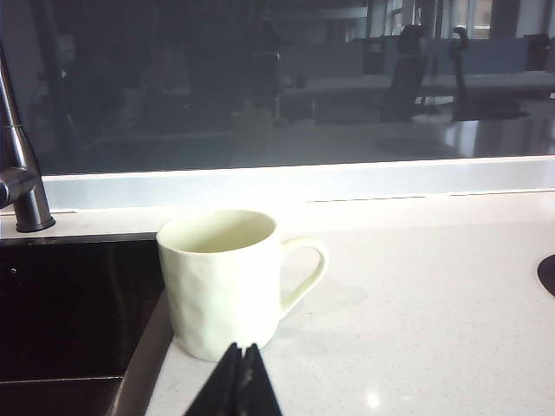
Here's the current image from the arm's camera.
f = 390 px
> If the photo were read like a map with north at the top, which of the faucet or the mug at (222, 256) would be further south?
the mug
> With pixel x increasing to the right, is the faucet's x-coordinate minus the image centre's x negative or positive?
negative
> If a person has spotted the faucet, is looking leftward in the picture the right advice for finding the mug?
no
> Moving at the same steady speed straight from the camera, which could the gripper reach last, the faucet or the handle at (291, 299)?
the faucet
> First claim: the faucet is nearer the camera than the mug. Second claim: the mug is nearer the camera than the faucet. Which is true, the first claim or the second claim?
the second claim
